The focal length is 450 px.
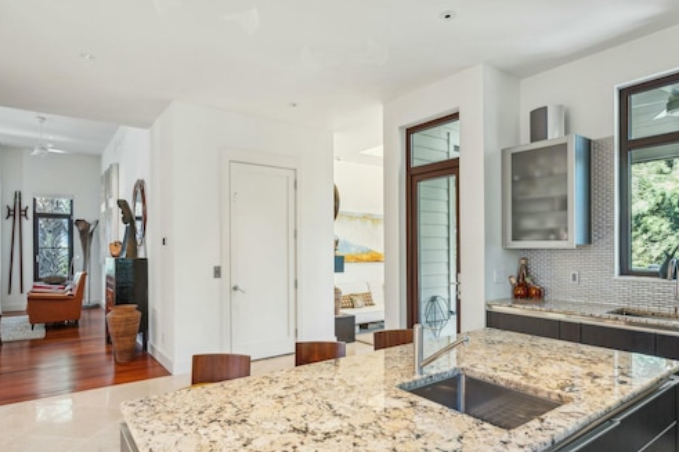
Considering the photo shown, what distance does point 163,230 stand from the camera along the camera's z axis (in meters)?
4.92

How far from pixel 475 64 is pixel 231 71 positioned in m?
2.04

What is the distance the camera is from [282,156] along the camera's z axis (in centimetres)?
531

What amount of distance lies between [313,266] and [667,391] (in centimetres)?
409

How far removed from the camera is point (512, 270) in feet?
12.8

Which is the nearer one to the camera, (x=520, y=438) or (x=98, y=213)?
(x=520, y=438)

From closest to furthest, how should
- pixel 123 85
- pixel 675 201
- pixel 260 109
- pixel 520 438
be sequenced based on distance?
1. pixel 520 438
2. pixel 675 201
3. pixel 123 85
4. pixel 260 109

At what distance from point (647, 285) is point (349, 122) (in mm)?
3430

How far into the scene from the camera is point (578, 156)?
11.2 feet

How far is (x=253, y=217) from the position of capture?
5048mm

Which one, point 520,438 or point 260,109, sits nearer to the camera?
point 520,438

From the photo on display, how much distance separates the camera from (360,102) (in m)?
4.71

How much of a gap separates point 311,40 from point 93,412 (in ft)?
11.0

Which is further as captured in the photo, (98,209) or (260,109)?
(98,209)

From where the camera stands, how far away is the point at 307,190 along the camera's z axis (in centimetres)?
547

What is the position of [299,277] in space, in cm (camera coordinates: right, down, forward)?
(-48, 62, 533)

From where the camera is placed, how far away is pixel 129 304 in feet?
17.9

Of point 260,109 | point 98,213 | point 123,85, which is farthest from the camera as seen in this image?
point 98,213

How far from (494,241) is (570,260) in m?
0.61

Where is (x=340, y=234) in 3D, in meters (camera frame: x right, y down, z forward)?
(0.02, 0.15, 7.75)

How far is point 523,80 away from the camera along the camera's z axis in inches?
161

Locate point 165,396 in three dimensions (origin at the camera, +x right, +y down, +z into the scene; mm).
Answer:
(-584, 570, 1465)

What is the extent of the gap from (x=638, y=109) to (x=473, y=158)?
121cm
